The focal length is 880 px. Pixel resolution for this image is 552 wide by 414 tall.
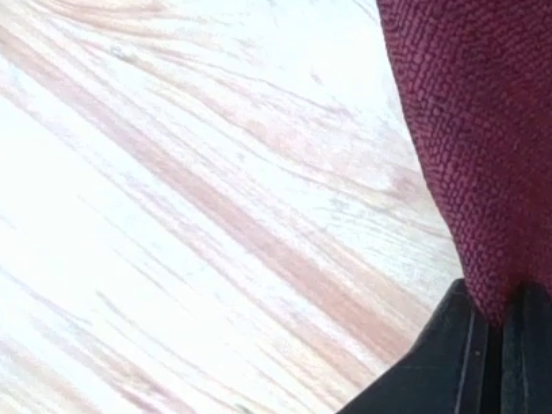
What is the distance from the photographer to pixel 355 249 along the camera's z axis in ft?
0.616

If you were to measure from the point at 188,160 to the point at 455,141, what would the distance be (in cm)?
8.0

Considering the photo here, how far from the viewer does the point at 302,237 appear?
0.194 meters

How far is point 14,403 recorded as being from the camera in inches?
10.62

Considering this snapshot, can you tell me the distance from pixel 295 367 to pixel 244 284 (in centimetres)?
2.3

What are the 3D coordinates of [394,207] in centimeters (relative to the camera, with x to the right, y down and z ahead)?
(2.4, 0.0, 17.9)

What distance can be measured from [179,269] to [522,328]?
0.384 feet

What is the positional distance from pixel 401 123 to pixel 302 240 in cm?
3.8

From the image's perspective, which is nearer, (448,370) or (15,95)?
(448,370)

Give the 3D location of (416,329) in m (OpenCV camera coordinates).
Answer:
(0.030, 0.026, 0.188)

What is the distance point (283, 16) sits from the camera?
176mm

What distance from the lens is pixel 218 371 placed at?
0.223m

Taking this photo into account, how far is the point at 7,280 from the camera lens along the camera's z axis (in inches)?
9.84

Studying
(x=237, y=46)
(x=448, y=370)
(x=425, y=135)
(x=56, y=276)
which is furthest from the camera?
(x=56, y=276)

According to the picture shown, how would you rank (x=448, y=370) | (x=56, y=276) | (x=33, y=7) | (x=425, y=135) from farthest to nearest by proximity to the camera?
(x=56, y=276) > (x=33, y=7) > (x=425, y=135) > (x=448, y=370)

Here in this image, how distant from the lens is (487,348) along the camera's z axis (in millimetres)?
107

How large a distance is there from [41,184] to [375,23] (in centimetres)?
10.1

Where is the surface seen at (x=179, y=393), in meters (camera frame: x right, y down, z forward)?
(-0.023, 0.047, 0.233)

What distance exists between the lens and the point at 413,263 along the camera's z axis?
18.2 cm

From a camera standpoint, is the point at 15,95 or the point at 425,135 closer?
the point at 425,135

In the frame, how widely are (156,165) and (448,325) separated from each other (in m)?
0.106

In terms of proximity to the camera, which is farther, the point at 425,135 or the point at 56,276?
the point at 56,276

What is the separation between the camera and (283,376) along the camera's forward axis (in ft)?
0.697
